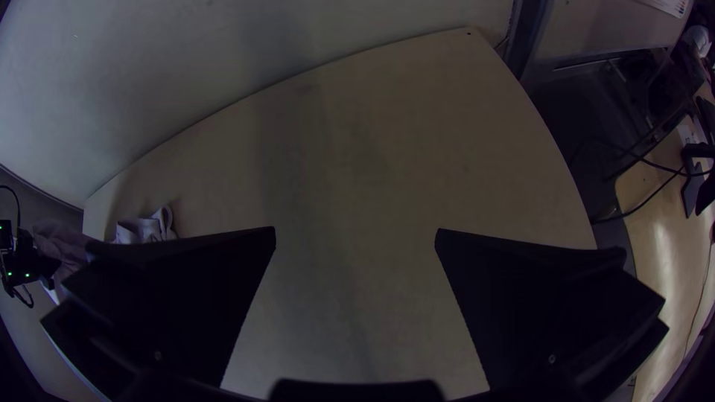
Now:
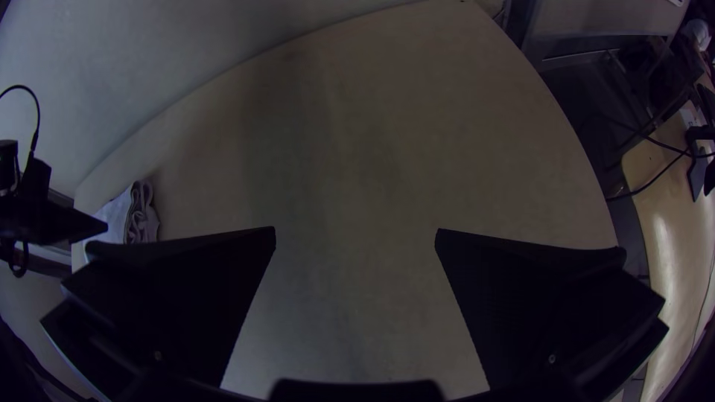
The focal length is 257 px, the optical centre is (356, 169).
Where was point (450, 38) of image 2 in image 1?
[457, 76]
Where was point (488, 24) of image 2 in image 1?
[492, 59]
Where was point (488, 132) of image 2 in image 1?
[487, 173]
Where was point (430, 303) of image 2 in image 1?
[432, 322]
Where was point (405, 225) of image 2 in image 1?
[412, 257]
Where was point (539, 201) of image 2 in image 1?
[530, 235]
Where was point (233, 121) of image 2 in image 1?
[251, 153]
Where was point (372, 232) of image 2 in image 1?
[383, 263]
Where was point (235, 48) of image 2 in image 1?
[248, 77]
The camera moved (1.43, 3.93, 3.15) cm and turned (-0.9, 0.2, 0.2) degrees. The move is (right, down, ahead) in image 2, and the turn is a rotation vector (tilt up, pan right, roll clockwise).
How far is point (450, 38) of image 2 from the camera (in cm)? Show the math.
In image 1: (457, 76)
Lens distortion: too large to triangulate
Depth by eye ≈ 30.4 cm
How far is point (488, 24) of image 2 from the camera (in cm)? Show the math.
In image 1: (492, 59)
Lens distortion: too large to triangulate
Depth by eye ≈ 30.1 cm
